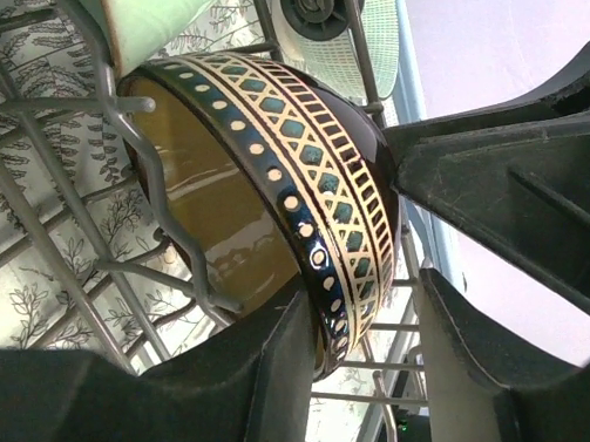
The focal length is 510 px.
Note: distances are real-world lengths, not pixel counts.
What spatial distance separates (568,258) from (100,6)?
13.8 centimetres

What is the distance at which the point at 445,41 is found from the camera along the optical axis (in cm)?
58.7

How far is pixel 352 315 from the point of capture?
5.35 inches

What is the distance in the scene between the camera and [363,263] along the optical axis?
0.133 meters

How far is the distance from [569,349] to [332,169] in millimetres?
756

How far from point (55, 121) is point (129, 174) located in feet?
0.117

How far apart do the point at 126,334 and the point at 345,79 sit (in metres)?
0.176

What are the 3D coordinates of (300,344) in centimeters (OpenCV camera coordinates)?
(0.2, 2.6, 10.8)

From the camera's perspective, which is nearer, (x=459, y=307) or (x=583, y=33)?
(x=459, y=307)

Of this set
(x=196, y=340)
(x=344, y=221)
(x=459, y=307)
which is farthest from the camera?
(x=196, y=340)

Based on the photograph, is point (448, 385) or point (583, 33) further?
point (583, 33)

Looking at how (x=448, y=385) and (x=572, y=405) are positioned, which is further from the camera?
(x=448, y=385)

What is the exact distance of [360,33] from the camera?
7.22 inches

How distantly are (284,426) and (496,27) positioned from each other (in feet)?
1.928

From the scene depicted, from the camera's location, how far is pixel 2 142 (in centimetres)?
16.3

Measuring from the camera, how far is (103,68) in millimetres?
118

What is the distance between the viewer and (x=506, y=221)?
0.142 metres

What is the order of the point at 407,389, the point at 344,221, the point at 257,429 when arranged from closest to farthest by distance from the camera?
the point at 257,429, the point at 344,221, the point at 407,389

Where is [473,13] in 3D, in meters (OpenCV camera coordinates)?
(0.208, -0.244, 0.559)

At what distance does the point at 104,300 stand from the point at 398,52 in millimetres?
257

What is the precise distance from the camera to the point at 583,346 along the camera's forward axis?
28.00 inches

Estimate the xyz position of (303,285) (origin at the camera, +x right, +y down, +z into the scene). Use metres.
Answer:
(0.002, 0.016, 0.125)

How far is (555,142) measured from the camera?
0.139 meters
